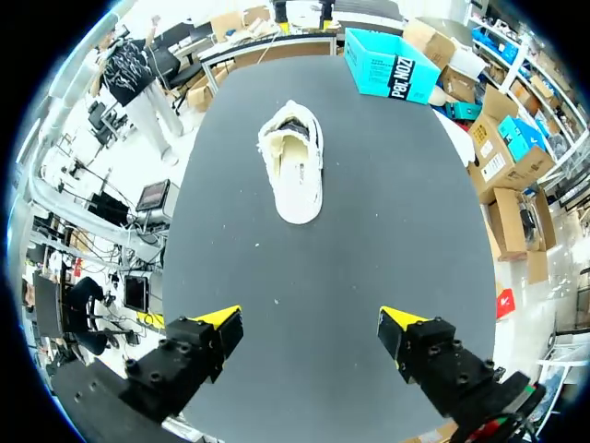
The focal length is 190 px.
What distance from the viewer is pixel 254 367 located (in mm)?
253

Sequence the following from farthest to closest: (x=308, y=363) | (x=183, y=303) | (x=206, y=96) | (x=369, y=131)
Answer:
(x=206, y=96) → (x=369, y=131) → (x=183, y=303) → (x=308, y=363)

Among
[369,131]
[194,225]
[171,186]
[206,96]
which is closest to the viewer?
[194,225]

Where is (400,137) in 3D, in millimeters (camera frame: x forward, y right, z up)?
(371, 215, 225)

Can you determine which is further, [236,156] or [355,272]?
[236,156]

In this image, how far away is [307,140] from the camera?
0.26 meters

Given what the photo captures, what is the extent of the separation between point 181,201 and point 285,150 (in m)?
0.26

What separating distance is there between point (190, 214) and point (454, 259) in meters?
0.53

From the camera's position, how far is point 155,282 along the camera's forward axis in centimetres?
79.5

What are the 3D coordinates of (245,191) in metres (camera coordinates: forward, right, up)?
(0.351, -0.118, 0.084)

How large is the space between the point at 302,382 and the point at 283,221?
27.2cm

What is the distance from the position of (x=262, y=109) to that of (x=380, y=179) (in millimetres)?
357

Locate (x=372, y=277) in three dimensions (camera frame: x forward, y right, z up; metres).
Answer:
(0.288, 0.103, -0.066)

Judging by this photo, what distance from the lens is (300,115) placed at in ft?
0.96

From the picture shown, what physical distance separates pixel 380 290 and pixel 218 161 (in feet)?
1.38

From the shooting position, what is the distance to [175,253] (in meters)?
0.32

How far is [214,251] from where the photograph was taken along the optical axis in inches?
12.54

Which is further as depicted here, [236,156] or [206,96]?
[206,96]

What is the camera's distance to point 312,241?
1.024 feet

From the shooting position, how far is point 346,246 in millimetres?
305

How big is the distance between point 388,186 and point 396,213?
0.181ft

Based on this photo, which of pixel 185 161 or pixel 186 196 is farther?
pixel 185 161

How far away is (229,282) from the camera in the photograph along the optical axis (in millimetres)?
300
